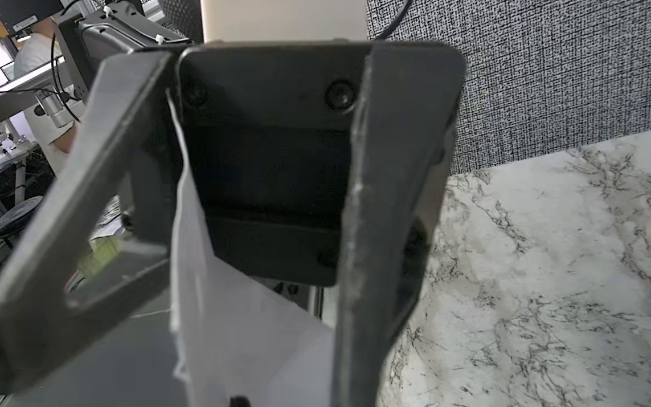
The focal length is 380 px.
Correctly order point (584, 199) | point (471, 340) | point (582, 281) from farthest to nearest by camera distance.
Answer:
point (584, 199) > point (582, 281) > point (471, 340)

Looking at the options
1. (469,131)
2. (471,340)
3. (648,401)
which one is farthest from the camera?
(469,131)

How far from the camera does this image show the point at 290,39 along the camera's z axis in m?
0.096

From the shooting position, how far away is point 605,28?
0.649 m

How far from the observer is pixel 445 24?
2.122ft

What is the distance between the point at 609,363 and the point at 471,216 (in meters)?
0.233

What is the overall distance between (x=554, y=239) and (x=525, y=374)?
0.598ft

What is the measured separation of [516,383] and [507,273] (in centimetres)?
13.5

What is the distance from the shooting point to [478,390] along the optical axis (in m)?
0.397

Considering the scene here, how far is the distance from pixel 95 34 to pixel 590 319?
0.531 meters

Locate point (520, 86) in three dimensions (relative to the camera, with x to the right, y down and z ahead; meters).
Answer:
(0.287, -0.169, 0.691)

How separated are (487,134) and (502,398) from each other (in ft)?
1.483

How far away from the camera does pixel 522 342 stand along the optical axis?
428mm

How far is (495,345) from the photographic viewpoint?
430mm

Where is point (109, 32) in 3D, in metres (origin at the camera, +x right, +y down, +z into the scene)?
(-0.199, -0.149, 0.318)

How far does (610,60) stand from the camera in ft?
2.203

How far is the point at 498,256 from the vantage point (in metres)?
0.525

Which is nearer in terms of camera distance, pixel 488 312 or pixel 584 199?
pixel 488 312

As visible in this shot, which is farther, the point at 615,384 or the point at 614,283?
the point at 614,283

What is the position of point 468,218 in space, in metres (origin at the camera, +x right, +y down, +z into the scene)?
(0.186, 0.019, 0.596)

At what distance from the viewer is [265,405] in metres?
0.091

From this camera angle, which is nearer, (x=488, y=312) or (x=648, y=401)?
(x=648, y=401)

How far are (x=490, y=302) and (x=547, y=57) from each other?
0.388 metres
